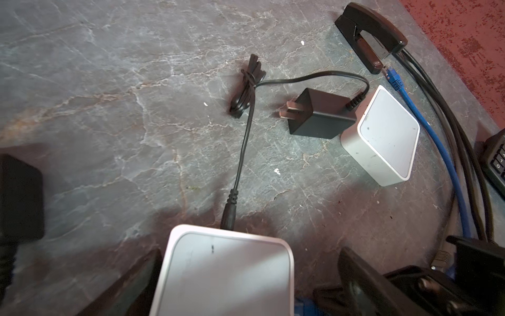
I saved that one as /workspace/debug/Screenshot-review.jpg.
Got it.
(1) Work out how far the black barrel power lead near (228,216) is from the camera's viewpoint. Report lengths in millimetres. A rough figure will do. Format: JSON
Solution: {"value_mm": 119}
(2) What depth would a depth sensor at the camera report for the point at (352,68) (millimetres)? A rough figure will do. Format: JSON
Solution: {"value_mm": 258}
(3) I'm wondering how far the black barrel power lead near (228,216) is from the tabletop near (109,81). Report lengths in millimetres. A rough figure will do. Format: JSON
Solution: {"value_mm": 124}
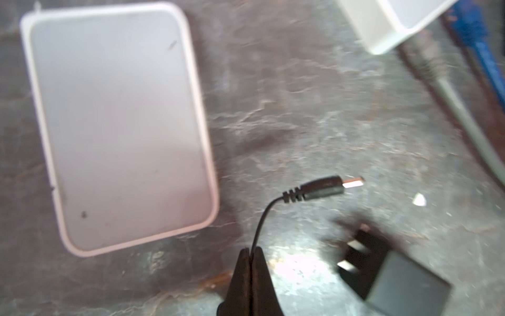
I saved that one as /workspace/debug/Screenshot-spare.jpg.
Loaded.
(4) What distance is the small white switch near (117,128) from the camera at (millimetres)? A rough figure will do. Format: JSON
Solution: {"value_mm": 82}
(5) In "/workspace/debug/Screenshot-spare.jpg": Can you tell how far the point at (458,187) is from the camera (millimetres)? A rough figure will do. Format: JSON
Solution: {"value_mm": 135}
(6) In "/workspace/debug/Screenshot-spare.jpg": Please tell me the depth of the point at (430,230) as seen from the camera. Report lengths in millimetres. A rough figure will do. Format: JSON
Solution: {"value_mm": 131}
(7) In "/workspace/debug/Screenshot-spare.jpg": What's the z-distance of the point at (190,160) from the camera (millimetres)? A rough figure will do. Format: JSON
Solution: {"value_mm": 87}
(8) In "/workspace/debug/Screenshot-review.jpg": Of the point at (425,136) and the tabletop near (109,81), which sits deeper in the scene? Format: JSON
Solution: {"value": "point at (425,136)"}
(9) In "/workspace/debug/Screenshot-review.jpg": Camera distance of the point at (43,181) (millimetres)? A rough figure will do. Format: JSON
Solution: {"value_mm": 96}
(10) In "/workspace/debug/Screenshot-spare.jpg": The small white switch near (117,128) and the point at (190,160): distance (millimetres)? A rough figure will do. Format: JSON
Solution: {"value_mm": 35}
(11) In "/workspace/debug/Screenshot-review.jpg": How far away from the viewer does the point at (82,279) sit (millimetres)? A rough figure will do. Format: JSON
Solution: {"value_mm": 88}
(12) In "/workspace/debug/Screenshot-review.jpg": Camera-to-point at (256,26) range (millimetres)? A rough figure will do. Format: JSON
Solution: {"value_mm": 214}
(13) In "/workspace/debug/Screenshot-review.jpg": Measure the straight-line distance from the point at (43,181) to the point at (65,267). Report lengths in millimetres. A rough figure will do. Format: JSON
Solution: {"value_mm": 45}
